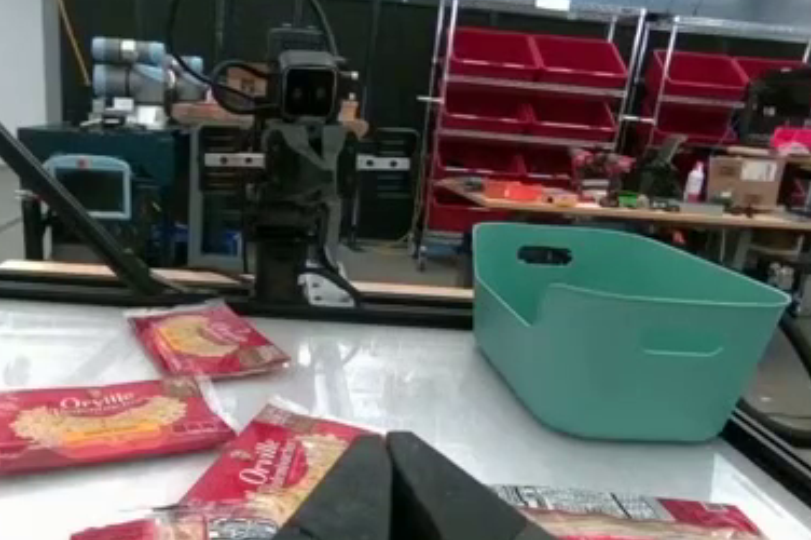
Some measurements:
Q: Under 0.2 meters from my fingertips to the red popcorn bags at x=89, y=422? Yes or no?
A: No.
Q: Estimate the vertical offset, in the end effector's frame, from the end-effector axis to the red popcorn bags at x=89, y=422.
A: Down 0.159 meters.
